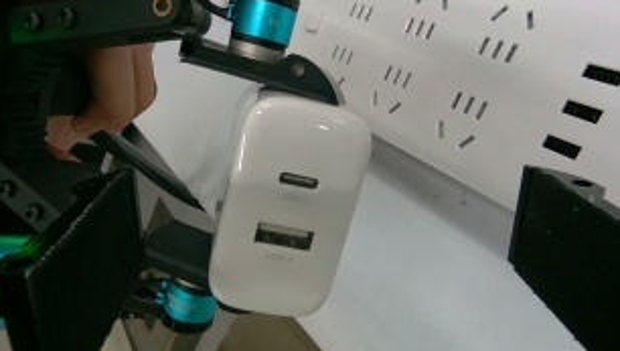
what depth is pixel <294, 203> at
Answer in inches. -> Pixel <294, 203> sits about 3.1in away.
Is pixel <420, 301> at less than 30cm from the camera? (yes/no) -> yes
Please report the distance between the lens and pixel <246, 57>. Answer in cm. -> It's 8.7cm away.
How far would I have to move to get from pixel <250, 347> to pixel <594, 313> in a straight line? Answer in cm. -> About 45.1cm.
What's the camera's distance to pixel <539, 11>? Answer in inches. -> Approximately 7.0in.
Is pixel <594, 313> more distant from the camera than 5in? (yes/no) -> no
